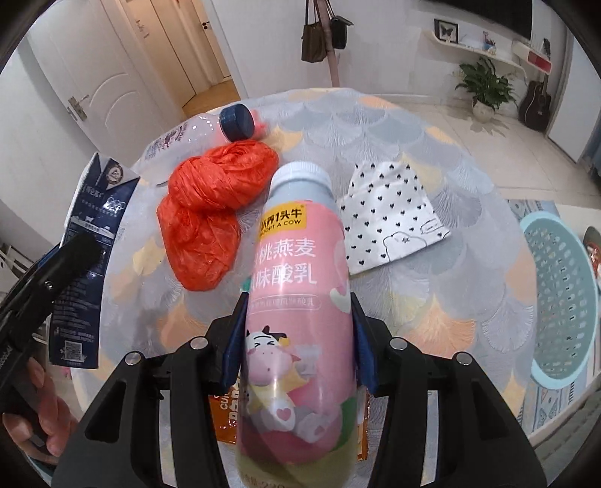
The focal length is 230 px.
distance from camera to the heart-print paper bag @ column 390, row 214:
16 cm.
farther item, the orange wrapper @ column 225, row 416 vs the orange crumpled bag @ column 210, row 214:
The orange crumpled bag.
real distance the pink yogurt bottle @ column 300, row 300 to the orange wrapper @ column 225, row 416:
10 cm.
